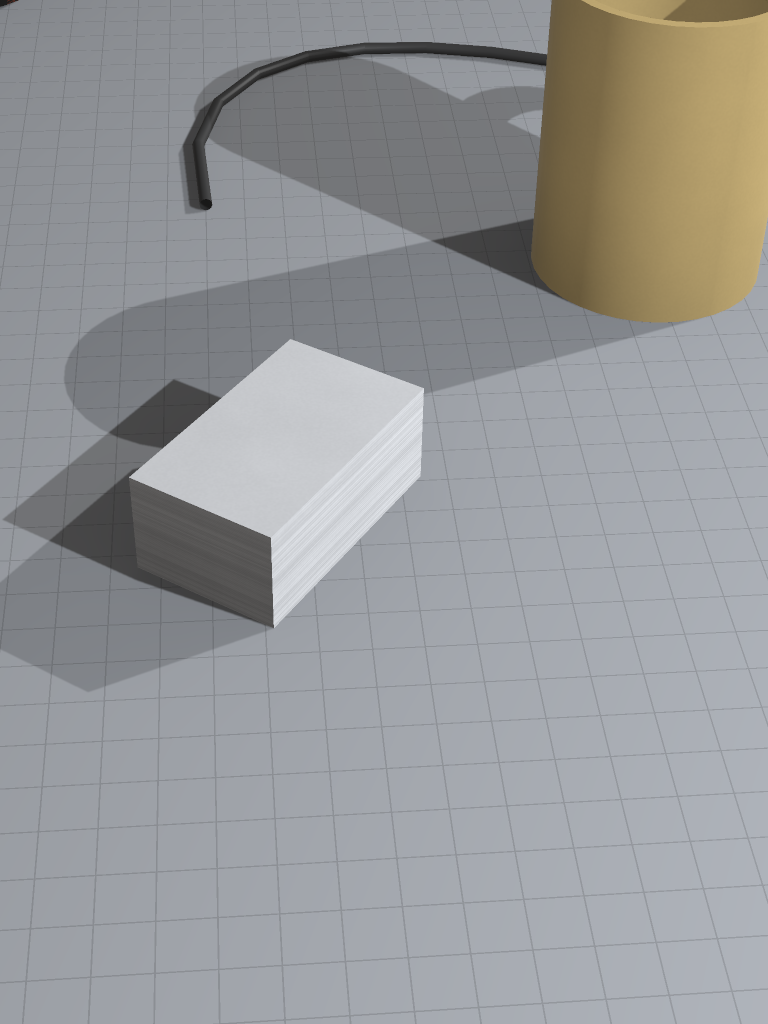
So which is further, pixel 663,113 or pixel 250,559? pixel 663,113
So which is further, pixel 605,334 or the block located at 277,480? pixel 605,334
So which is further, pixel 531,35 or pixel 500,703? pixel 531,35
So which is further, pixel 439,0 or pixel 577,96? pixel 439,0
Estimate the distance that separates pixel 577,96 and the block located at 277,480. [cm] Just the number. 14.8
